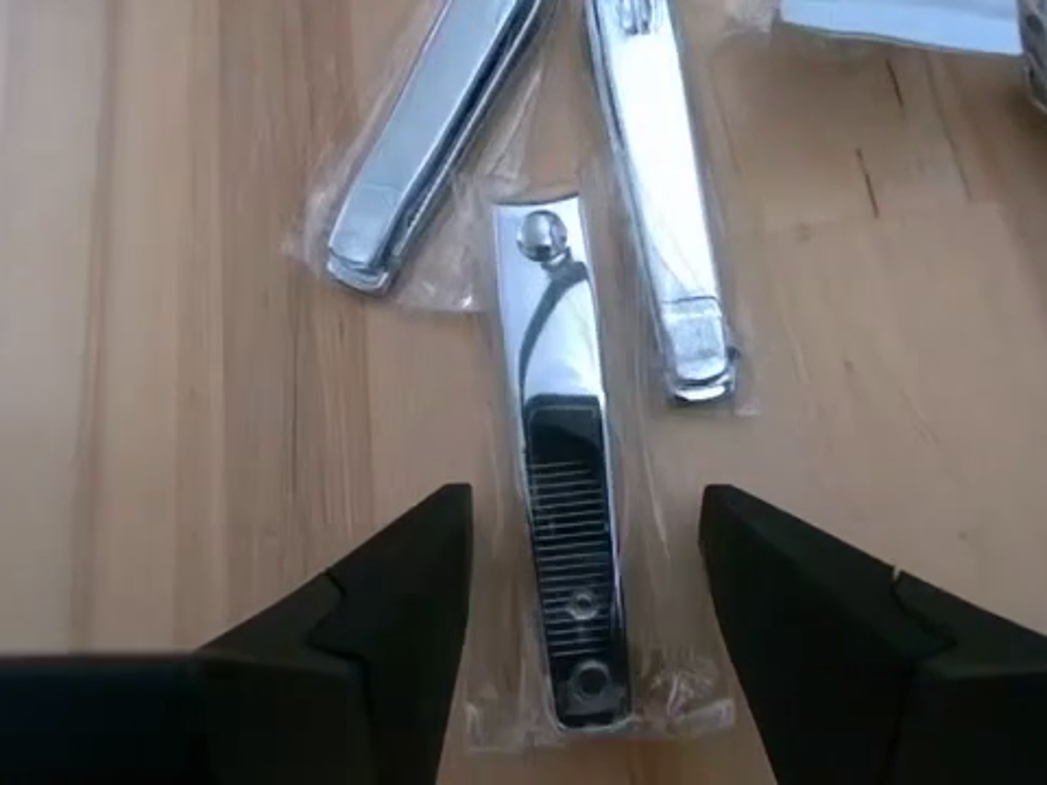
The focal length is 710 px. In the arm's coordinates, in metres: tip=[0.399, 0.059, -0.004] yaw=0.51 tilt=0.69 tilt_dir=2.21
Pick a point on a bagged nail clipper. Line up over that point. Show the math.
Bagged nail clipper: pixel (561, 491)
Spot straight below the gripper: (592, 522)
Gap right in the image ≈ -0.005 m
Gap up in the image ≈ 0.004 m
Image right, in the arm's axes = (cos(yaw), sin(yaw)) = (cos(0.51), sin(0.51)) = (0.873, 0.488)
Image up, in the arm's axes = (-sin(yaw), cos(yaw)) = (-0.488, 0.873)
Move = gap right · image right + gap up · image up = -0.005 · (0.873, 0.488) + 0.004 · (-0.488, 0.873) = (-0.006, 0.001) m
Target = tip + move = (0.399, 0.059) + (-0.006, 0.001) = (0.393, 0.060) m
Distance to move = √((-0.006)² + 0.001²) = 0.006 m
Lined up before the move (within 0.02 m)? 0.006 < 0.02, so yes
